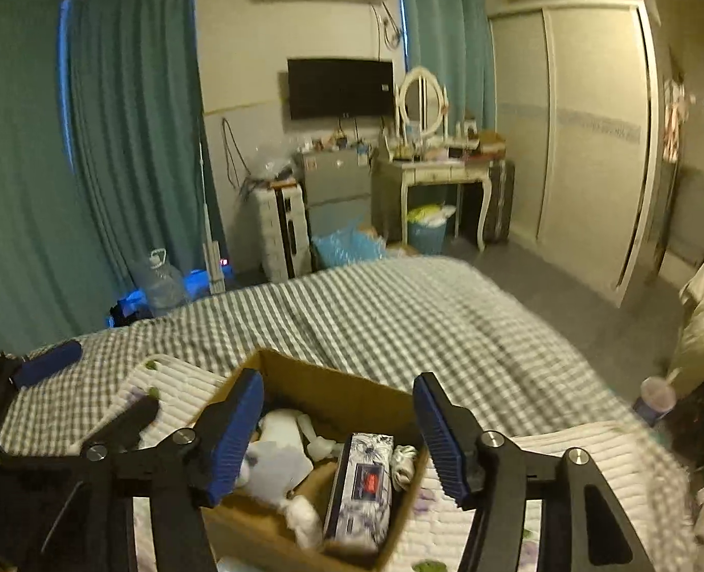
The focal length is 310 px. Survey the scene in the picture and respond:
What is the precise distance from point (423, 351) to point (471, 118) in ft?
7.80

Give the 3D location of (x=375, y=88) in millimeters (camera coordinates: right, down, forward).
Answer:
(171, -1342, 1823)

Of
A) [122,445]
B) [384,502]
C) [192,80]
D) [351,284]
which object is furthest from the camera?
[192,80]

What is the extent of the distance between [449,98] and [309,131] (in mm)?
1118

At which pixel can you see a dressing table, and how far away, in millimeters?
(441, 172), 1879 millimeters

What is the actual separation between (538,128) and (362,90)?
1.33m

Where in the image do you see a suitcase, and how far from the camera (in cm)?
(283, 228), 171.6 cm

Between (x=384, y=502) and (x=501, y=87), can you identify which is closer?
(x=384, y=502)

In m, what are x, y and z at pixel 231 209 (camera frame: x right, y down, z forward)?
(-0.792, -0.513, 1.934)

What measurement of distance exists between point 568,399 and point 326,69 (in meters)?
2.08

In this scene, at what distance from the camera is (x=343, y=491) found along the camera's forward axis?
230 mm

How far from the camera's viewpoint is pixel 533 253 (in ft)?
7.17

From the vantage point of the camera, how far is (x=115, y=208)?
1617 millimetres

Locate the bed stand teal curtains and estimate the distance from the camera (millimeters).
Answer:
(131,121), 1416 millimeters

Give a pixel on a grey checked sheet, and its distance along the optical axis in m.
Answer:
(390,314), 0.546 m

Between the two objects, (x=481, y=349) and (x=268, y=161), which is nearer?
(x=481, y=349)

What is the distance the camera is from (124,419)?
4.27 inches

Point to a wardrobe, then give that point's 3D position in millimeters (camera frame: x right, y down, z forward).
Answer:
(584, 131), at (1544, -1027, 1459)

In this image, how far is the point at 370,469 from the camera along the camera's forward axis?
0.25 m

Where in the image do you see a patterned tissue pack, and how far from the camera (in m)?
[362, 487], 0.232 m

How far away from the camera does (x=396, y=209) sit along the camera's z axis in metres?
2.00

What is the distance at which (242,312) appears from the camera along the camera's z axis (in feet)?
1.83

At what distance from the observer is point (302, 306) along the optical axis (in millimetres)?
583
